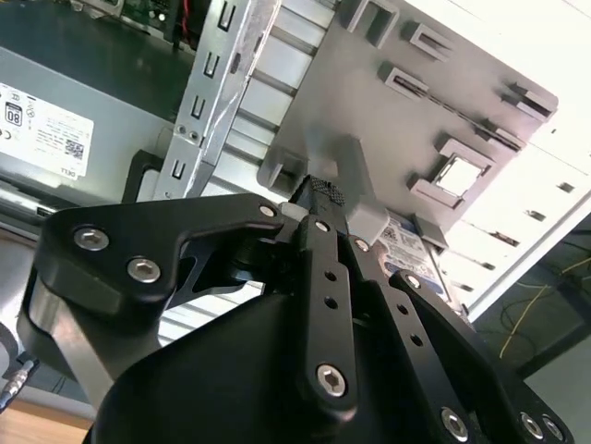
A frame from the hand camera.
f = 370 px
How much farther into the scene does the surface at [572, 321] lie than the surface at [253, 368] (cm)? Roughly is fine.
153
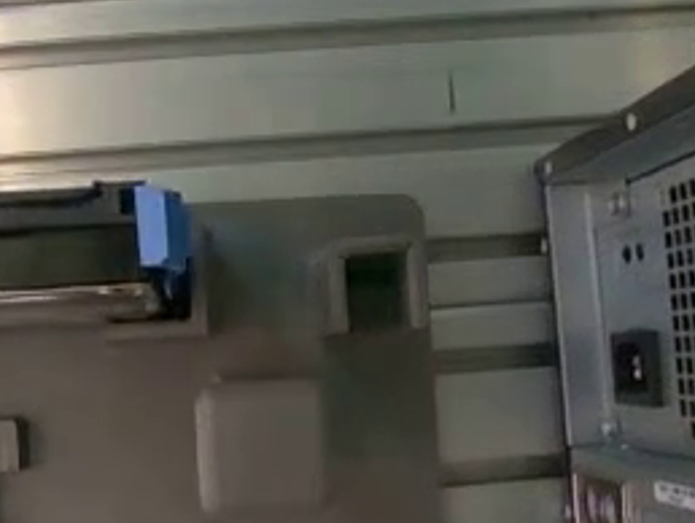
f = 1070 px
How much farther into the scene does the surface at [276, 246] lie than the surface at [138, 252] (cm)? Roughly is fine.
16
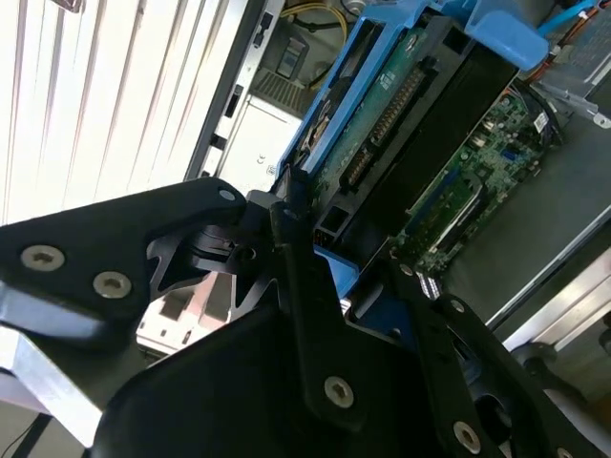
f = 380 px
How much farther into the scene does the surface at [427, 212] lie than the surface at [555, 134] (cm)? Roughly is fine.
9
